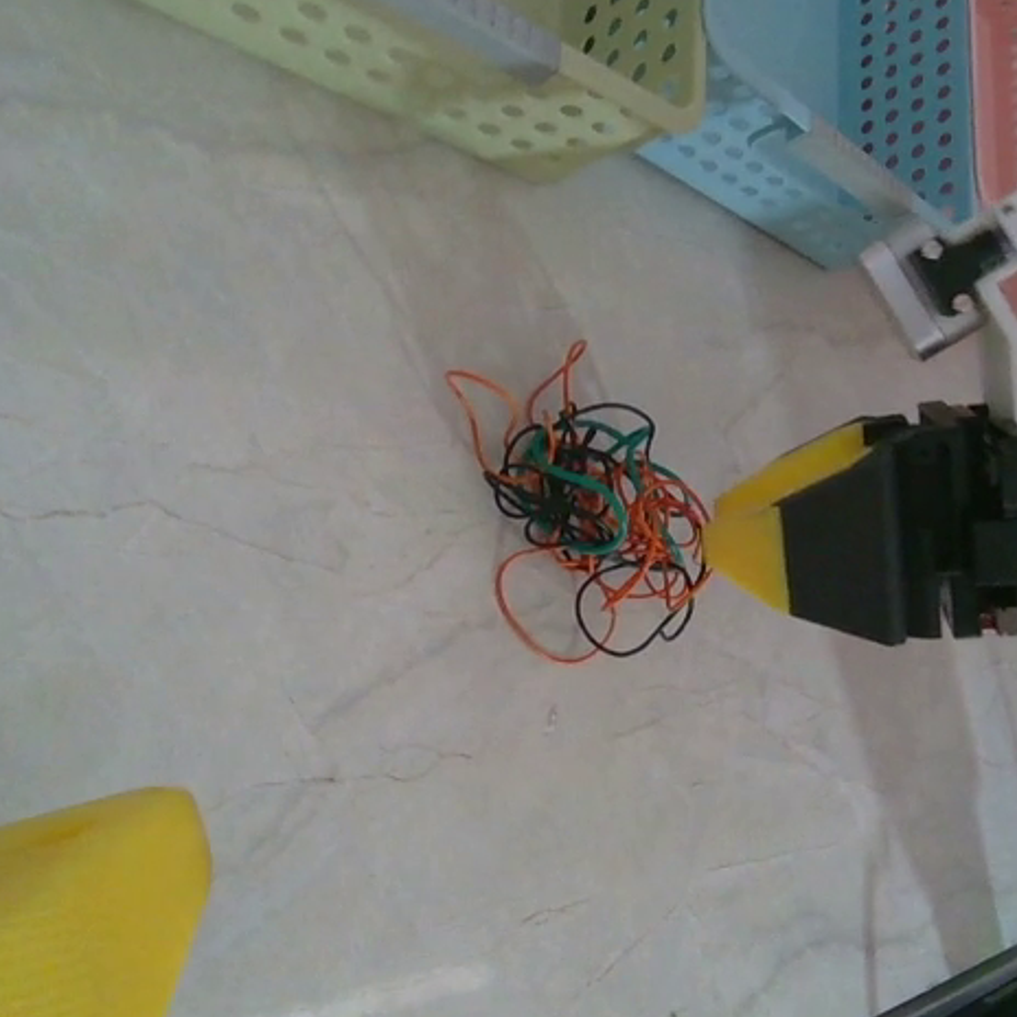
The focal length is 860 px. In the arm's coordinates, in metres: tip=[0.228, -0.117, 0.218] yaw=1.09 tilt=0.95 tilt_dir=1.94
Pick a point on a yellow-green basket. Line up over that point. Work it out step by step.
Yellow-green basket: at (481, 66)
Spot straight below the gripper: (132, 740)
Gap right in the picture ≈ 0.065 m
Gap up in the picture ≈ 0.211 m
Picture right, in the arm's axes = (cos(yaw), sin(yaw)) = (cos(1.09), sin(1.09)) = (0.462, 0.887)
Picture up, in the arm's axes = (-sin(yaw), cos(yaw)) = (-0.887, 0.462)
Move = gap right × picture right + gap up × picture up = 0.065 × (0.462, 0.887) + 0.211 × (-0.887, 0.462) = (-0.157, 0.155) m
Target = tip + move = (0.228, -0.117) + (-0.157, 0.155) = (0.071, 0.038) m
Distance to move = √((-0.157)² + 0.155²) = 0.221 m
Lined up before the move (within 0.02 m)? 0.221 ≥ 0.02, so no
